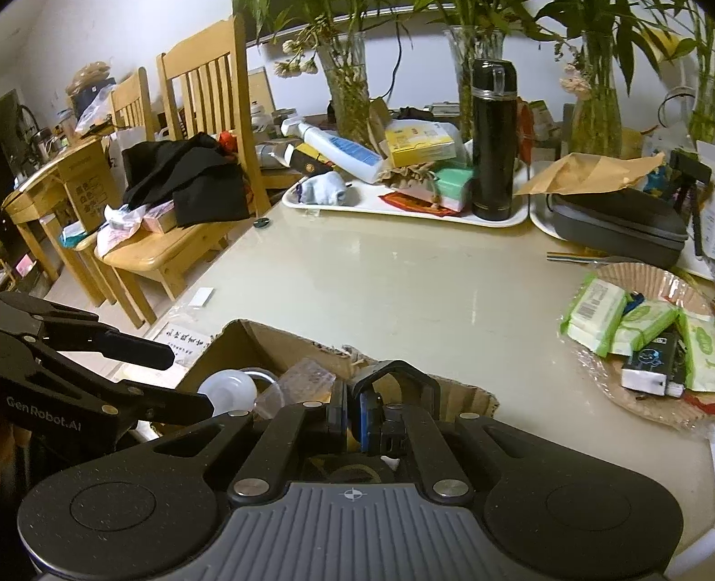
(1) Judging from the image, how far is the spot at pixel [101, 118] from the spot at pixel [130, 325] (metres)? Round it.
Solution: Roughly 0.96m
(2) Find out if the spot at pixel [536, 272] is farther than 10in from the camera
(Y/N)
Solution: Y
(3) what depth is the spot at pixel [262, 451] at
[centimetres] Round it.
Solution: Roughly 7cm
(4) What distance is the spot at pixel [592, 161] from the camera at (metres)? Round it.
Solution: Roughly 0.35m
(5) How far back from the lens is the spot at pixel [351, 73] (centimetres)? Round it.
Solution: Roughly 56cm
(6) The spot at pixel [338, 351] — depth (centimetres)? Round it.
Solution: Roughly 26cm
